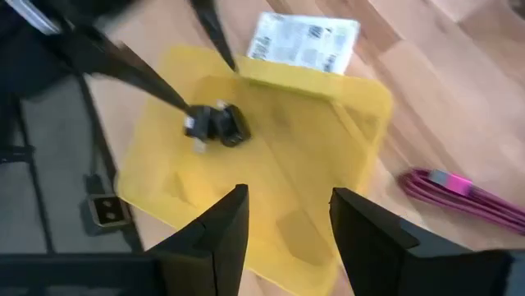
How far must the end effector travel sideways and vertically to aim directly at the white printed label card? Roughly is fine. It needs 24 mm to the right and 65 mm up.
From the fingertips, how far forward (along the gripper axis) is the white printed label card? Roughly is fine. 234 mm in the pointing direction.
